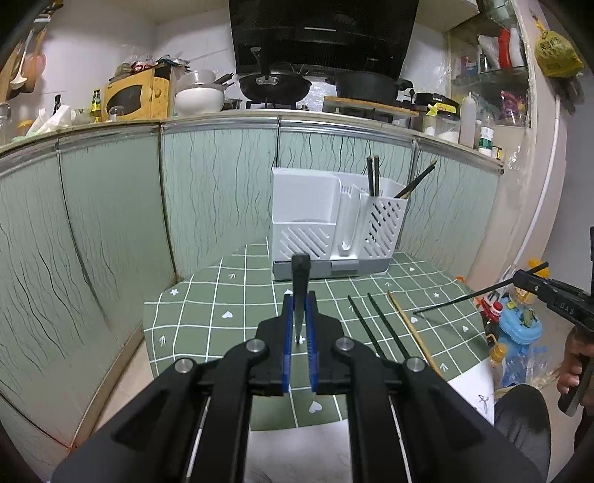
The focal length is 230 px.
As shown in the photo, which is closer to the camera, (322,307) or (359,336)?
(359,336)

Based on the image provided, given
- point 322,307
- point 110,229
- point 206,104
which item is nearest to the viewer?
point 322,307

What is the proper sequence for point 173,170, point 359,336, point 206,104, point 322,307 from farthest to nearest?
1. point 173,170
2. point 206,104
3. point 322,307
4. point 359,336

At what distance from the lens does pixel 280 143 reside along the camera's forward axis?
67.1 centimetres

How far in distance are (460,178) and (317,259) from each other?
2.190 feet

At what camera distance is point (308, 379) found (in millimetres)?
236

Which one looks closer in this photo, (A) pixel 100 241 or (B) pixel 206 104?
(A) pixel 100 241

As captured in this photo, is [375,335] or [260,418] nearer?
[260,418]

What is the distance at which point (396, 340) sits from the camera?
0.29m

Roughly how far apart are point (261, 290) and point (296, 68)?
924mm

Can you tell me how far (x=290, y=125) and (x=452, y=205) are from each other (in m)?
0.64

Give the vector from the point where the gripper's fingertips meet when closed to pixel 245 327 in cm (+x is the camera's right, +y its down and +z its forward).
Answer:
(-7.2, 7.8, 17.0)

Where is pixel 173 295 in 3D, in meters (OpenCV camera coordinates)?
(-0.202, 0.081, 0.331)

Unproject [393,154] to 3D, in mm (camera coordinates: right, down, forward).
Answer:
(314, -298, 654)

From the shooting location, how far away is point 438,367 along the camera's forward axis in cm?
24.1

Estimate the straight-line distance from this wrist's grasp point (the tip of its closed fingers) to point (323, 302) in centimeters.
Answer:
24.0

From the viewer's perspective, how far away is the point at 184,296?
0.33 m

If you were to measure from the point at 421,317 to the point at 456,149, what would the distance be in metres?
0.64

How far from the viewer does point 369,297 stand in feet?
1.22

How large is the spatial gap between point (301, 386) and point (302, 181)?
29.3 cm

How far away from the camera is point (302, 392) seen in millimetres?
219

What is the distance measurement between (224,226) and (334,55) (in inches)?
40.20

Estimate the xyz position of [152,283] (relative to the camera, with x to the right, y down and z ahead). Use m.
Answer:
(-0.567, 0.147, 0.760)

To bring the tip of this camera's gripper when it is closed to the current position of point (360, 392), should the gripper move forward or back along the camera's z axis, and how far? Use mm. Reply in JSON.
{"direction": "back", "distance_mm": 76}

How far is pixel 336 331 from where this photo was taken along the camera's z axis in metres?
0.09

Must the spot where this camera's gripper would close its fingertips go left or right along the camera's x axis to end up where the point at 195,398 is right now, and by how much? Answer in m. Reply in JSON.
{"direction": "left", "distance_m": 0.033}

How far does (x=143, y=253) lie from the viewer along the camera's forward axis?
69.7 cm
